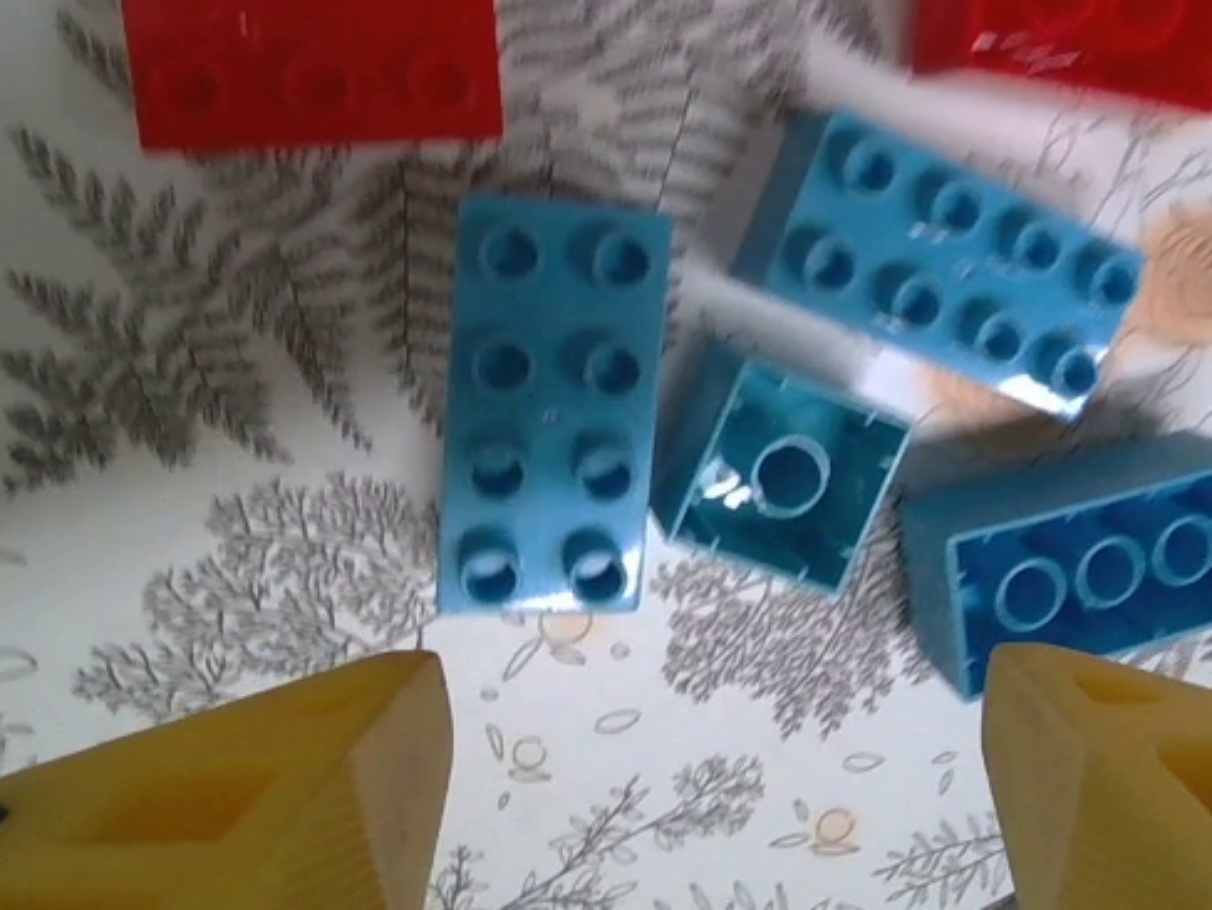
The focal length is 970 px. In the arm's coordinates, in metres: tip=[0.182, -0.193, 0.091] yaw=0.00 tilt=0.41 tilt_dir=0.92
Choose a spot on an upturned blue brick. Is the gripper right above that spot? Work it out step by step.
Upturned blue brick: at (781, 467)
Spot straight below the gripper: (619, 516)
Offset right in the picture ≈ 0.029 m
Offset up in the picture ≈ 0.003 m
Picture right, in the arm's axes = (cos(yaw), sin(yaw)) = (cos(0.00), sin(0.00)) = (1.000, 0.000)
Picture up, in the arm's axes = (-sin(yaw), cos(yaw)) = (0.000, 1.000)
Move = offset right × picture right + offset up × picture up = 0.029 × (1.000, 0.000) + 0.003 × (0.000, 1.000) = (0.029, 0.003) m
Goal = tip + move = (0.182, -0.193) + (0.029, 0.003) = (0.211, -0.190) m
Length of the move = √(0.029² + 0.003²) = 0.029 m
Lined up (within 0.02 m)? 0.029 ≥ 0.02, so no
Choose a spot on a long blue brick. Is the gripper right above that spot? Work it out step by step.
Long blue brick: at (551, 407)
Spot straight below the gripper: (619, 516)
Offset right in the picture ≈ -0.009 m
Offset up in the picture ≈ 0.017 m
Picture right, in the arm's axes = (cos(yaw), sin(yaw)) = (cos(0.00), sin(0.00)) = (1.000, 0.000)
Picture up, in the arm's axes = (-sin(yaw), cos(yaw)) = (0.000, 1.000)
Move = offset right × picture right + offset up × picture up = -0.009 × (1.000, 0.000) + 0.017 × (0.000, 1.000) = (-0.009, 0.017) m
Goal = tip + move = (0.182, -0.193) + (-0.009, 0.017) = (0.173, -0.176) m
Length of the move = √((-0.009)² + 0.017²) = 0.019 m
Lined up (within 0.02 m)? 0.019 < 0.02, so yes
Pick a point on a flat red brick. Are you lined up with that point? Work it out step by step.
Flat red brick: at (303, 18)
Spot straight below the gripper: (619, 516)
Offset right in the picture ≈ -0.041 m
Offset up in the picture ≈ 0.072 m
Picture right, in the arm's axes = (cos(yaw), sin(yaw)) = (cos(0.00), sin(0.00)) = (1.000, 0.000)
Picture up, in the arm's axes = (-sin(yaw), cos(yaw)) = (0.000, 1.000)
Move = offset right × picture right + offset up × picture up = -0.041 × (1.000, 0.000) + 0.072 × (0.000, 1.000) = (-0.041, 0.072) m
Goal = tip + move = (0.182, -0.193) + (-0.041, 0.072) = (0.141, -0.121) m
Length of the move = √((-0.041)² + 0.072²) = 0.083 m
Lined up (within 0.02 m)? 0.083 ≥ 0.02, so no
